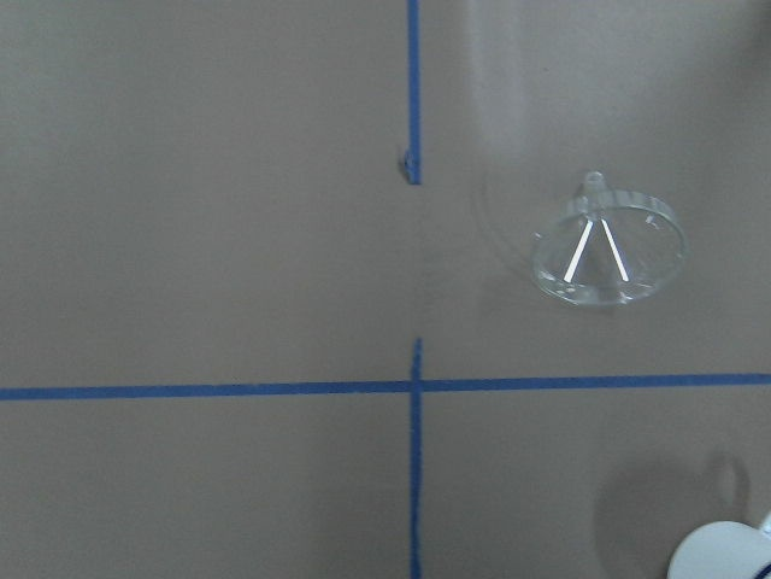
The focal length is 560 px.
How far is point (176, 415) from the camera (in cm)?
45.6
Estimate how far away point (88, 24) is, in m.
0.50
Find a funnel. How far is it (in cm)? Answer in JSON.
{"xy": [614, 246], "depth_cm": 48.7}
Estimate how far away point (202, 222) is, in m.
0.48
